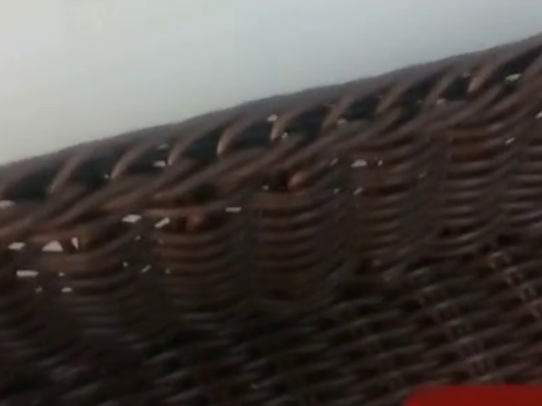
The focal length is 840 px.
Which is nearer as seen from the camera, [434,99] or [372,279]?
[434,99]

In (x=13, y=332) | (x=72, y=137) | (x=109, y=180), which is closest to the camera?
(x=109, y=180)

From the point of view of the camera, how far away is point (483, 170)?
207 mm

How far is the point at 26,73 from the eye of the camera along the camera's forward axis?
0.247 meters

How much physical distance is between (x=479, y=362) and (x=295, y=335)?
0.050 m

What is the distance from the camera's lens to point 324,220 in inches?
7.87

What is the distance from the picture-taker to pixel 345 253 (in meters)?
0.216

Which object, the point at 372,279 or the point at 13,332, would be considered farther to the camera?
the point at 372,279

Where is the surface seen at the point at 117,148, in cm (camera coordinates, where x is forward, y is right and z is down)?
(16.9, -3.1, -1.1)

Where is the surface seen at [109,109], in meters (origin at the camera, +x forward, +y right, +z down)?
(0.247, -0.047, -0.027)

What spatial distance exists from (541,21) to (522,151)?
89 millimetres

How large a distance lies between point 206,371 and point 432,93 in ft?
0.288

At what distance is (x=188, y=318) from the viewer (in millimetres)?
212

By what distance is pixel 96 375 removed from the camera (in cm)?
20.6

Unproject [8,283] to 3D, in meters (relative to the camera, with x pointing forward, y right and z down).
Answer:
(0.176, -0.055, 0.017)

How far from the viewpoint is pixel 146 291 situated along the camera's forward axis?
0.197 meters

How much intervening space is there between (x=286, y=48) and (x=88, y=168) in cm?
11.1

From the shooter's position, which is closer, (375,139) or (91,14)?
(375,139)

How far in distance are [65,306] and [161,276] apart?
0.023 m

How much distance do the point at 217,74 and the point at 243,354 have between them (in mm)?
88

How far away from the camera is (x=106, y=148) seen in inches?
6.65

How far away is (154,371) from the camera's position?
8.24 inches

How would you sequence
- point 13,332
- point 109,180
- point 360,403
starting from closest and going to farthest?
1. point 109,180
2. point 13,332
3. point 360,403
